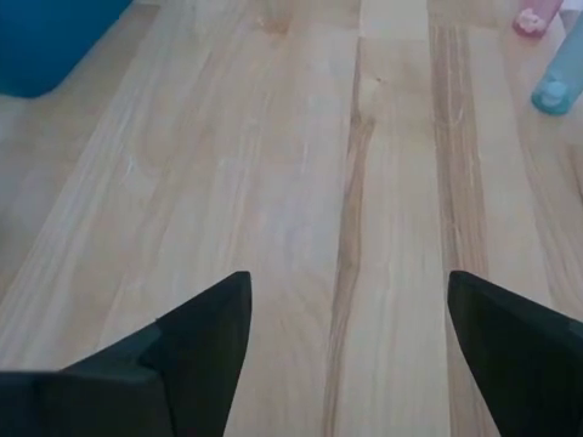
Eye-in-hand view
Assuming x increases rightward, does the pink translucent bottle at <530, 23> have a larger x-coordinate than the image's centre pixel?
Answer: yes
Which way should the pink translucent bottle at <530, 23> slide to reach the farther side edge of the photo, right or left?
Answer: left
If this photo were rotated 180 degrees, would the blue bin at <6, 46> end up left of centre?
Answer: no
